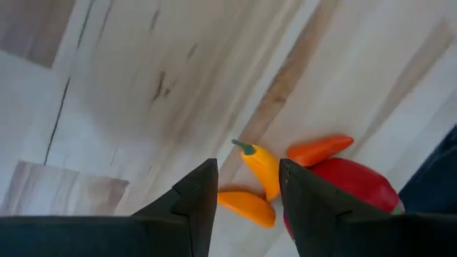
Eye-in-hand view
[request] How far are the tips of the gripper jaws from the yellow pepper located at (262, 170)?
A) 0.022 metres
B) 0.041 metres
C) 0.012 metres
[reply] A)
